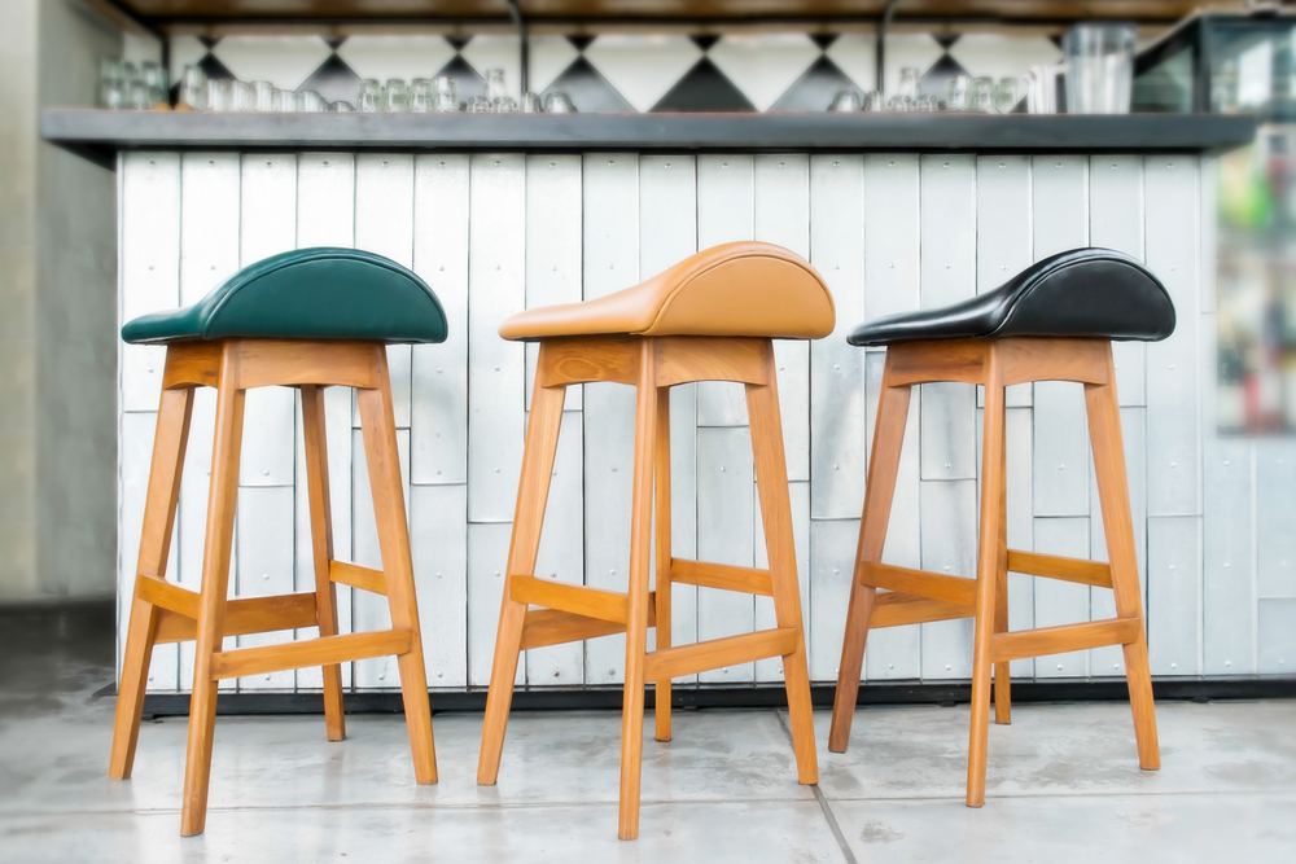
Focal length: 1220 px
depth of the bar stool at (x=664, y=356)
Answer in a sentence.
The depth of the bar stool at (x=664, y=356) is 1.6 m.
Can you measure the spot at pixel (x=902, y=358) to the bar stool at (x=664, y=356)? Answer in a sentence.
The distance separating the spot at pixel (x=902, y=358) and the bar stool at (x=664, y=356) is roughly 0.4 m.
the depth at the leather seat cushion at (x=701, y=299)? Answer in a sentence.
The leather seat cushion at (x=701, y=299) sits 1.5 m from the camera.
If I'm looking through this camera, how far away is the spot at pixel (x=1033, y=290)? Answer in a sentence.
The spot at pixel (x=1033, y=290) has a depth from the camera of 1.6 m.
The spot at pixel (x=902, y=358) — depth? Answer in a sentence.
The spot at pixel (x=902, y=358) is at a depth of 1.8 m.
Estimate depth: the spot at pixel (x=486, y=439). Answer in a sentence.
The distance between the camera and the spot at pixel (x=486, y=439) comes out to 2.0 m.
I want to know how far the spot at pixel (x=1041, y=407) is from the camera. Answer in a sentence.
The spot at pixel (x=1041, y=407) has a depth from the camera of 2.0 m.
